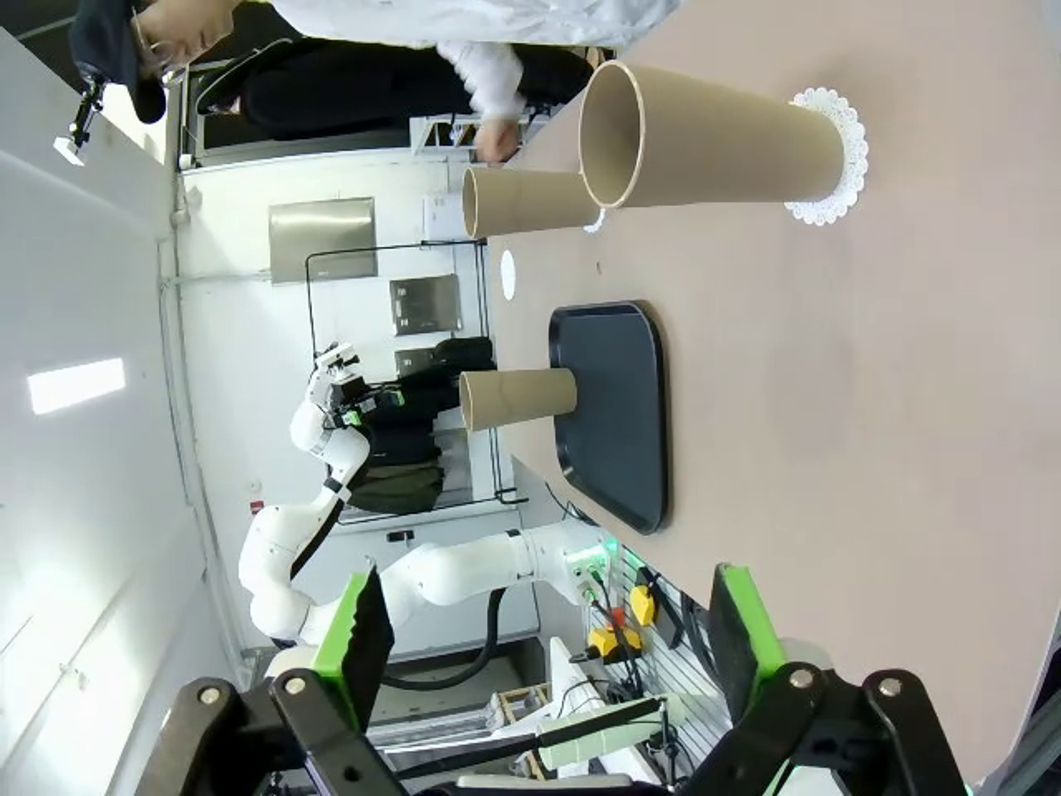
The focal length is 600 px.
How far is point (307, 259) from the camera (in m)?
4.221
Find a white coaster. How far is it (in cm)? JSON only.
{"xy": [823, 100], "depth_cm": 33.4}
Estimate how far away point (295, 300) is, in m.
4.230
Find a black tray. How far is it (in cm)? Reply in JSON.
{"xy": [614, 455], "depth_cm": 75.6}
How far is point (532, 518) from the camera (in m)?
4.416
